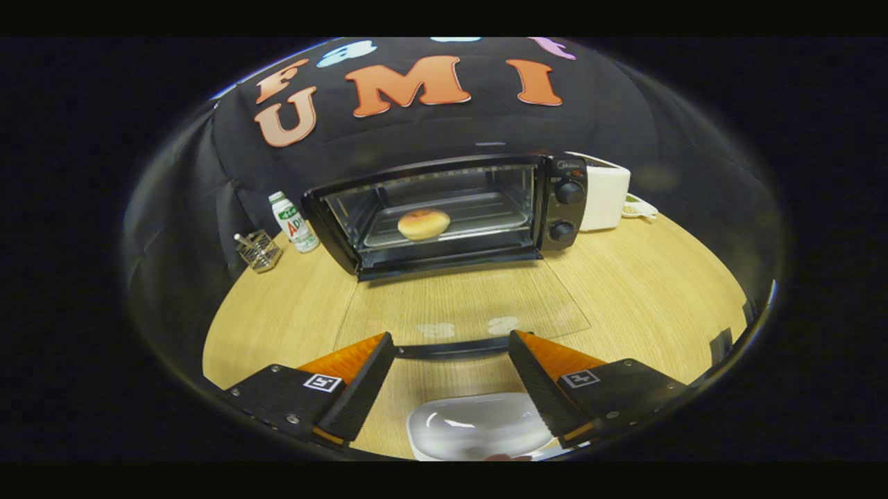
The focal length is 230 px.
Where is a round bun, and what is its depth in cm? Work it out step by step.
Position in the image: (423, 224)
Edges: (398, 230), (450, 217)
Size in the image = √((450 - 398)² + (230 - 217)²) = 54 px
Real size ≈ 7.2 cm
Distance from the camera = focal length · real size / size in the image = 230 · 7.2 / 54 = 30.7 cm
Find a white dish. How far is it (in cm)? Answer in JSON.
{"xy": [479, 426], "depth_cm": 14.7}
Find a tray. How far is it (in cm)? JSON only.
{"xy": [485, 215], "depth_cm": 33.0}
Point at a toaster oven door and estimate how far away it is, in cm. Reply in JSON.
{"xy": [461, 305], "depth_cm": 28.2}
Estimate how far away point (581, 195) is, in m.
0.217
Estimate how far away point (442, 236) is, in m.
0.304
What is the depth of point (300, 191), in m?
0.741
